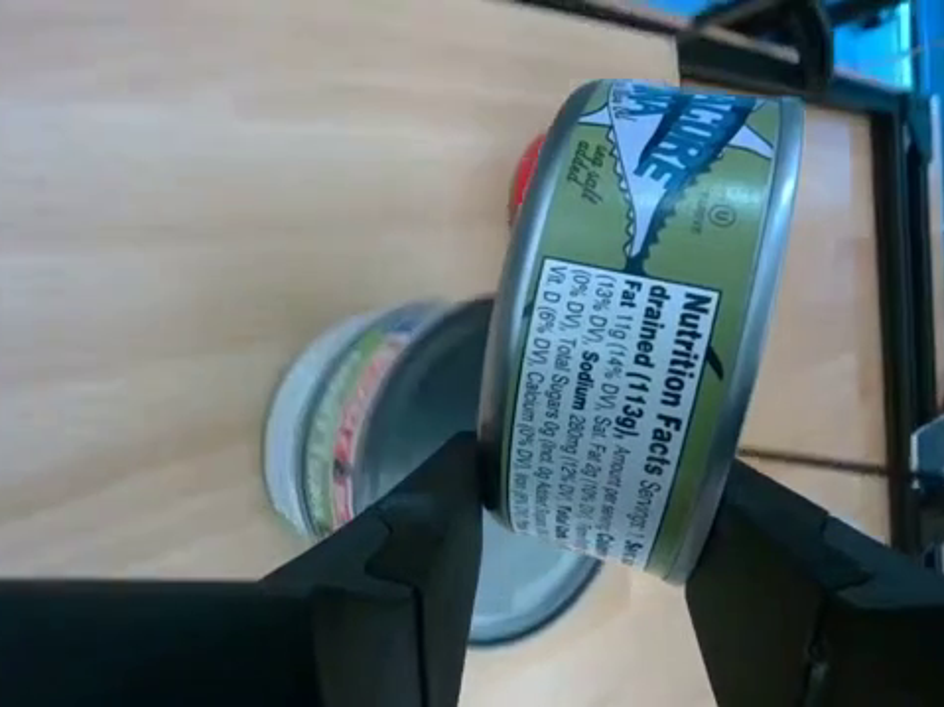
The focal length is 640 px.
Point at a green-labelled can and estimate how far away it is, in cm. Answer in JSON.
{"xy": [645, 333], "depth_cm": 8.2}
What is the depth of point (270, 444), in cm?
17.1
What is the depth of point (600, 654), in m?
0.331
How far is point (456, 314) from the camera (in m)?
0.144
